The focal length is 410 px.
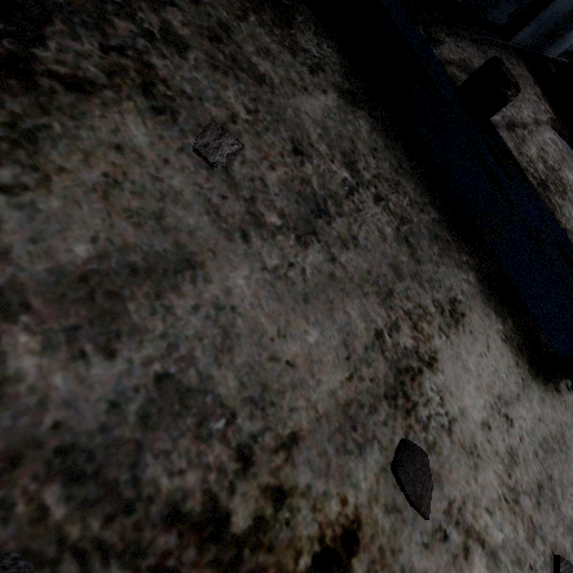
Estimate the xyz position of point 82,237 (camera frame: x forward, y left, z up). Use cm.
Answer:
(89, 43, 10)

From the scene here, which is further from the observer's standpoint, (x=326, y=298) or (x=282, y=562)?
(x=326, y=298)

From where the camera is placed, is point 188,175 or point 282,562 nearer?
point 282,562

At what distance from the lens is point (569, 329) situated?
1634 millimetres

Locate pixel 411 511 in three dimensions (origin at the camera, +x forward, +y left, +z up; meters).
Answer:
(1.09, -0.34, -0.61)

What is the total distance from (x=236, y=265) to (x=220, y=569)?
68cm

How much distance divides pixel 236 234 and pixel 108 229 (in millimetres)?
329

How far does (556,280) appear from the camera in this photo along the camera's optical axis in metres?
1.62

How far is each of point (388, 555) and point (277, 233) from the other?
0.90 metres

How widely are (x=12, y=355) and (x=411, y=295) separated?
1.21 meters

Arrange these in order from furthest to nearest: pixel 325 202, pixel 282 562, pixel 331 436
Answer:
pixel 325 202 → pixel 331 436 → pixel 282 562

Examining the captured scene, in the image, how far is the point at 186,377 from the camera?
2.92ft

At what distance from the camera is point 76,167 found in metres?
0.95

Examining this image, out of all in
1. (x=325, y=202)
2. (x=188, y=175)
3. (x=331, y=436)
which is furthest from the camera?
(x=325, y=202)

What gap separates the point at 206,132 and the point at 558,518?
5.88 ft

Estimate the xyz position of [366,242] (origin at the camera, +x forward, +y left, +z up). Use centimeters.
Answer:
(146, -28, 15)

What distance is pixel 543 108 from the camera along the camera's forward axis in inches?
155

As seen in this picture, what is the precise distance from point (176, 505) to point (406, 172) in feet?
5.22

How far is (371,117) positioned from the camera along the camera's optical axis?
1.86 meters

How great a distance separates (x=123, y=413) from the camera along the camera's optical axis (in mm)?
790

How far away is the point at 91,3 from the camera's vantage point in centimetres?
118

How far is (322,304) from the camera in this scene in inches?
47.8

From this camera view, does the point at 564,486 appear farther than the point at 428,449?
Yes
